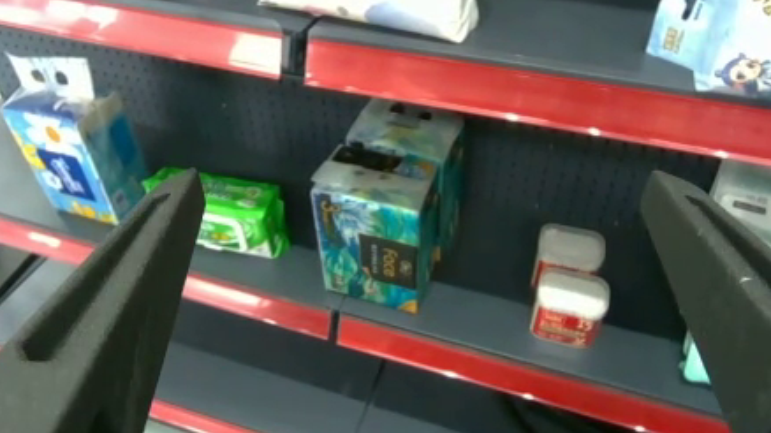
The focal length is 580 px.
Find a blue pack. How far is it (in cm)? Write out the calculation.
Pixel: (67, 150)
Endpoints: (25, 159), (123, 110)
Size in pixels = sqrt((123 - 25)^2 + (159 - 110)^2) = 110 px
Actual size ≈ 15.3 cm
Depth = focal length * actual size / size in pixels = 580 * 15.3 / 110 = 80.7 cm
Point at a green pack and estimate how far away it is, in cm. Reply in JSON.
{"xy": [234, 213], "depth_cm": 75.2}
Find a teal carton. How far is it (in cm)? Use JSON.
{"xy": [388, 205], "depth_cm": 63.4}
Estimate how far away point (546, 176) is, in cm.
77.1
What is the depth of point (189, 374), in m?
1.018
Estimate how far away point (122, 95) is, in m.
0.904
